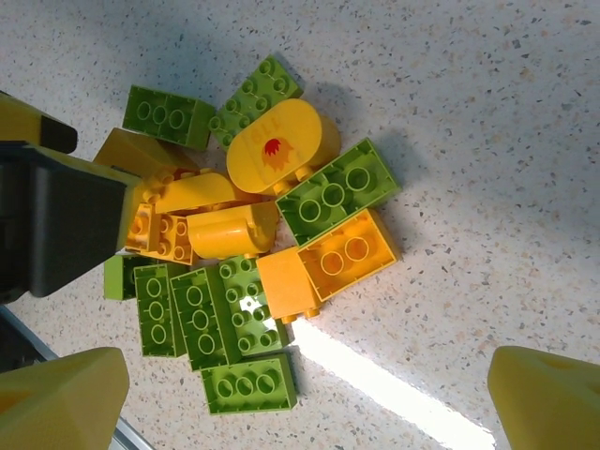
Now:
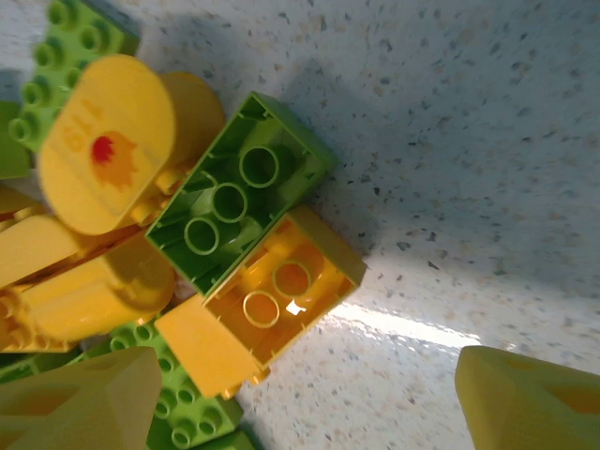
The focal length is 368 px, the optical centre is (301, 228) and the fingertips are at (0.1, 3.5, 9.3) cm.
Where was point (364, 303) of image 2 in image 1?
[394, 283]
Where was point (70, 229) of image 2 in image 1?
[234, 185]
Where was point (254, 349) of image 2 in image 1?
[319, 287]
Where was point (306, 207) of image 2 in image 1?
[375, 212]
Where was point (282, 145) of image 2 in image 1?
[372, 171]
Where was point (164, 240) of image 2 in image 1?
[284, 208]
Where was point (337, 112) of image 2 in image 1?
[409, 162]
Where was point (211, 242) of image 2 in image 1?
[314, 215]
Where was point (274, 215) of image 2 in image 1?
[358, 208]
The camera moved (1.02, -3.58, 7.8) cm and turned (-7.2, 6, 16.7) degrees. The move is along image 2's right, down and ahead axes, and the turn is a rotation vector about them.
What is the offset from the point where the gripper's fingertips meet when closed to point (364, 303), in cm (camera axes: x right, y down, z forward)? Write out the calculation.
In image 1: (394, 283)
Lens distortion: small
Corrected for the turn = (394, 283) rotated by (7.2, -6, -16.7) degrees = (359, 214)
Shift in y = 214 - 303 = -89 px
Pixels from centre = 214 - 228 = -14 px
Depth = (focal length × move down - pixels from centre × move ahead) / shift = (368 × (-3.58) - (-14) × 7.8) / (-89) = (-1317.44 - (-109.2)) / (-89) = -1208.24 / (-89) = 13.6 cm
Right of the camera = (x - centre x) × depth / focal length = (364 - 301) × 13.6 / 368 = 2.3 cm
Down from the camera = (y - centre y) × depth / focal length = (303 - 228) × 13.6 / 368 = 2.8 cm
Offset = (right, down, depth) - fingertips = (2.3, 2.8, 13.6) - (0.1, 3.5, 9.3) = (2.2, -0.7, 4.3) cm
If I closed now, would that point be between the fingertips? no
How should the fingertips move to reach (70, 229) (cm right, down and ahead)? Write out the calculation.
In image 1: (234, 185)
Lens distortion: small
Corrected for the turn = (234, 185) rotated by (7.2, -6, -16.7) degrees = (175, 164)
Shift in x = 175 - 70 = 105 px
Pixels from centre = 175 - 301 = -126 px
Depth = (focal length × move right - pixels from centre × move ahead) / shift = (368 × 1.02 - (-126) × 7.8) / 105 = (375.36 - (-982.8)) / 105 = 1358.16 / 105 = 12.9 cm
Right of the camera = (x - centre x) × depth / focal length = (70 - 301) × 12.9 / 368 = -8.1 cm
Down from the camera = (y - centre y) × depth / focal length = (229 - 228) × 12.9 / 368 = 0.0 cm
Offset = (right, down, depth) - fingertips = (-8.1, 0.0, 12.9) - (0.1, 3.5, 9.3) = (-8.2, -3.5, 3.6) cm
If I closed now, would that point be between the fingertips? no
